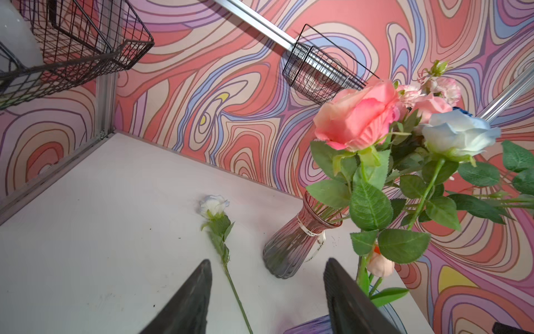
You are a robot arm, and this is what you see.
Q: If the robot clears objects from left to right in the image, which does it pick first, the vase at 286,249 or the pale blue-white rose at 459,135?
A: The vase.
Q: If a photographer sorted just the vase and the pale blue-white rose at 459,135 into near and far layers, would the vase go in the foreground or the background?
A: The background.
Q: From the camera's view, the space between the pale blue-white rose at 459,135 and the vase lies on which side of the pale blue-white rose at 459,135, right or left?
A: Left.
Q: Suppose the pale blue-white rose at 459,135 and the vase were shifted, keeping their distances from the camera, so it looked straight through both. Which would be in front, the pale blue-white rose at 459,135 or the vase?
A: The pale blue-white rose.
